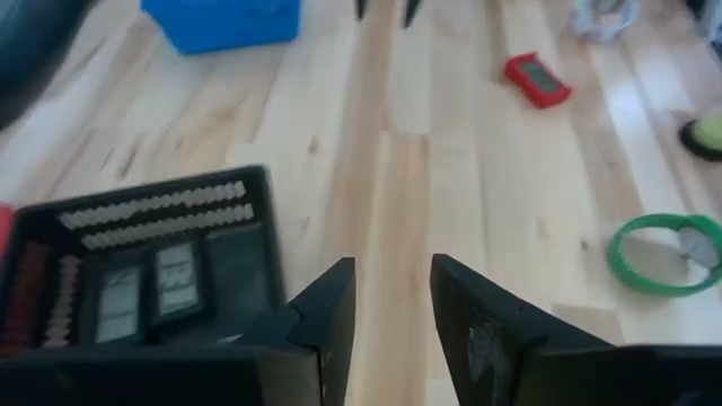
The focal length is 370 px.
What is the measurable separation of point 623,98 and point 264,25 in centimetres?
37.7

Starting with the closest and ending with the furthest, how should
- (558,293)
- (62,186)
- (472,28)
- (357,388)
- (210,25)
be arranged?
1. (357,388)
2. (558,293)
3. (62,186)
4. (210,25)
5. (472,28)

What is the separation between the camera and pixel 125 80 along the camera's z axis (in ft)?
1.19

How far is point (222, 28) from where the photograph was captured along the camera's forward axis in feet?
1.22

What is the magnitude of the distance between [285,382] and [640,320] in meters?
0.30

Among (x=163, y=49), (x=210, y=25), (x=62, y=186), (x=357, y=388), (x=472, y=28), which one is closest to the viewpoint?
(x=357, y=388)

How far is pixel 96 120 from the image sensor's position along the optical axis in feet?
1.10

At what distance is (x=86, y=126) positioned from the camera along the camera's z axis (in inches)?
13.05

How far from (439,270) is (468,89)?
31.5 cm

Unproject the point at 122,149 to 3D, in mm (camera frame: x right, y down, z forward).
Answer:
(-212, -50, 319)

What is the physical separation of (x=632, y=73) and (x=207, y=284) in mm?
462

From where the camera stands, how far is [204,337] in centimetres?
23.6

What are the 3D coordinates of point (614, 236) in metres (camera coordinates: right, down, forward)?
(0.186, 0.022, 0.269)

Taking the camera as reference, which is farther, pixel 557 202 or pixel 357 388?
pixel 557 202

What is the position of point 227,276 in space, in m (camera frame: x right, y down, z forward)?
(-0.097, 0.050, 0.259)

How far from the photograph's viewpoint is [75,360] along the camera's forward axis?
3.4 cm

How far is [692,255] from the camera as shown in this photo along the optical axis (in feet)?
0.86

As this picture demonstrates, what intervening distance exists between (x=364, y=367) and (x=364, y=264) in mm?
70

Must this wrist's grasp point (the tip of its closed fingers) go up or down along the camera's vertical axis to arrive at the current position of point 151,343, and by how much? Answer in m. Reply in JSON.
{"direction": "down", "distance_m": 0.068}

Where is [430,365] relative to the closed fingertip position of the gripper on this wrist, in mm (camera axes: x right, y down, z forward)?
(33, 83, 123)

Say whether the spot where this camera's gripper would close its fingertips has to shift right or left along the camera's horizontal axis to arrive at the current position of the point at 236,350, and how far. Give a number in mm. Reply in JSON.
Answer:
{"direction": "left", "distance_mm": 22}

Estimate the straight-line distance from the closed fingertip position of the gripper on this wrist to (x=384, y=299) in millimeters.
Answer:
153

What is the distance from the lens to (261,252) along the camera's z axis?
0.27m

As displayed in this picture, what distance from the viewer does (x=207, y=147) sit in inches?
12.69

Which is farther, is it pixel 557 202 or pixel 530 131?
pixel 530 131

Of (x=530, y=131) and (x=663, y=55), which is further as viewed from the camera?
(x=663, y=55)

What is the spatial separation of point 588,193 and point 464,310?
0.28 metres
